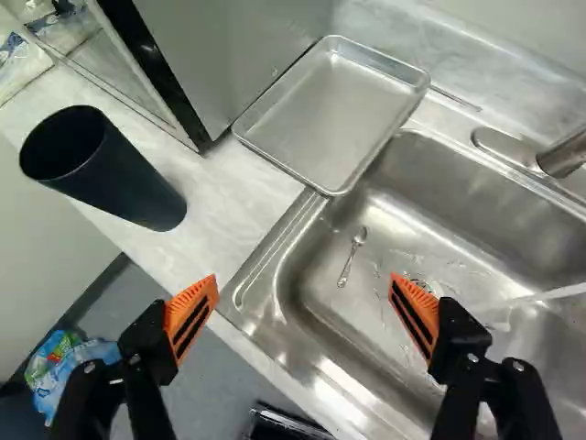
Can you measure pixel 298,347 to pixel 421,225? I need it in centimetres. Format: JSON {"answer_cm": 42.4}
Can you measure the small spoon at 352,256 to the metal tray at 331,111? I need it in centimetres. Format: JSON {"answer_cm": 32.5}
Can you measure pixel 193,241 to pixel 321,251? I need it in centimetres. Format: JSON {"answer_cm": 28.5}
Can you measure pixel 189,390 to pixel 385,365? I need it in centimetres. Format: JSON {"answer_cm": 97.7}
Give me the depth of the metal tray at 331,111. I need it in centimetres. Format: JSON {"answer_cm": 41.8}
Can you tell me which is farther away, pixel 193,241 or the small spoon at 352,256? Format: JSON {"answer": "small spoon at 352,256"}
